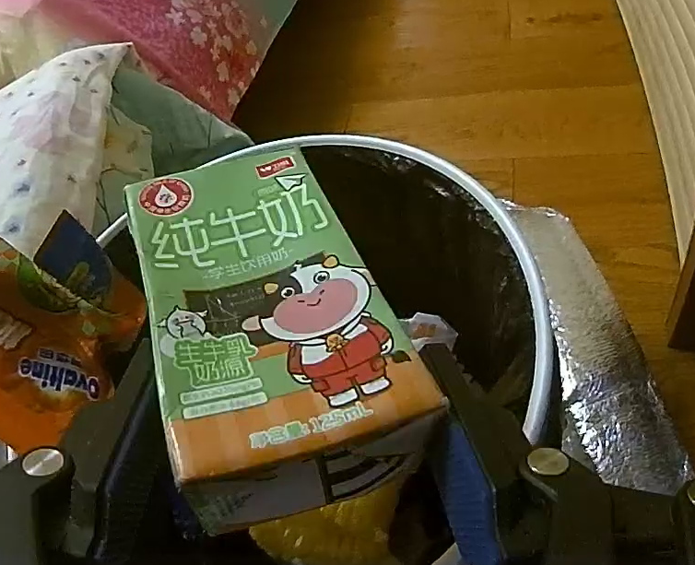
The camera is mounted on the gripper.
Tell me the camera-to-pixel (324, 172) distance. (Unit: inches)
9.3 in
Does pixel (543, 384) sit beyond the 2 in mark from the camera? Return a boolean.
true
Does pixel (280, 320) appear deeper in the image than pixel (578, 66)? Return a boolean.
false
